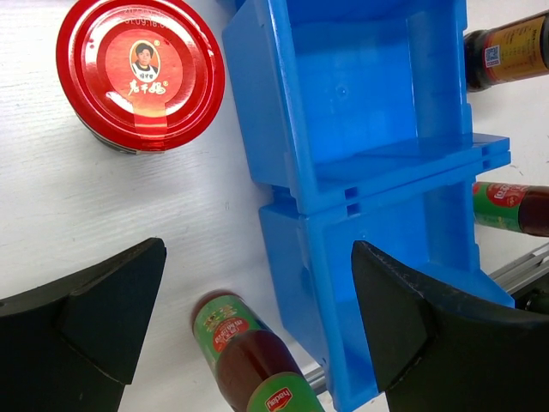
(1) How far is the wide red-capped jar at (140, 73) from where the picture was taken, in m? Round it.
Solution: Approximately 0.13 m
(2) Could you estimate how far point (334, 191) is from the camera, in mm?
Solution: Approximately 210 mm
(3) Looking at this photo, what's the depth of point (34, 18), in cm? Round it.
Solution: Approximately 22 cm
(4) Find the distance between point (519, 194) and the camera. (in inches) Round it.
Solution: Approximately 14 in
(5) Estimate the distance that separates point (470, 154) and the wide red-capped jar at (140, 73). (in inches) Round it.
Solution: Approximately 10 in
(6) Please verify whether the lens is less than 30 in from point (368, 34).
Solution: Yes
